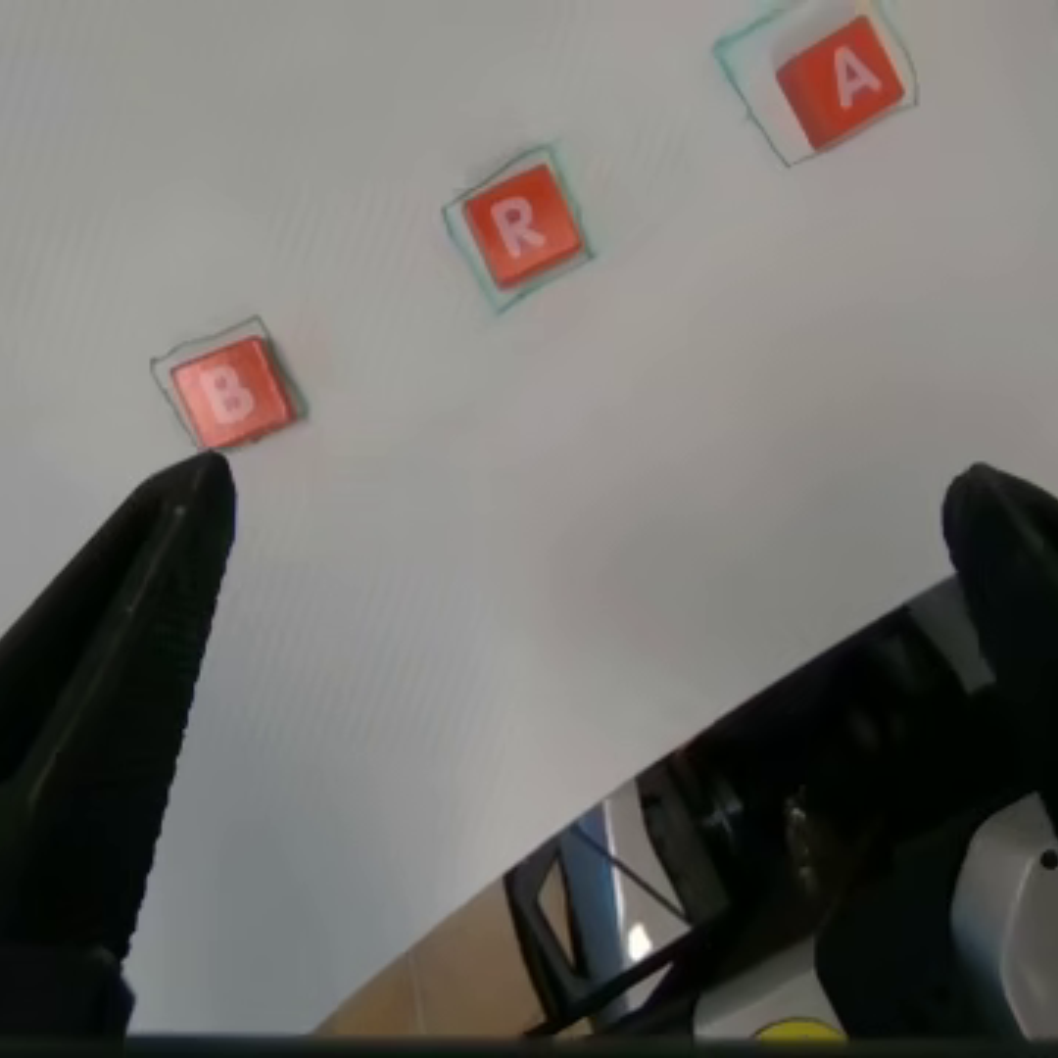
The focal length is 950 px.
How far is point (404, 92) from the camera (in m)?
0.309
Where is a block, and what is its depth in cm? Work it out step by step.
Position in the image: (841, 86)
Endpoints: (794, 111), (889, 53)
Size in pixels = sqrt((889 - 794)^2 + (111 - 53)^2) = 111 px
True size ≈ 3.5 cm
Depth = focal length * true size / size in pixels = 950 * 3.5 / 111 = 30.0 cm
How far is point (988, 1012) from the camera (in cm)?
35.8
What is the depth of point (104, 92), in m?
0.300
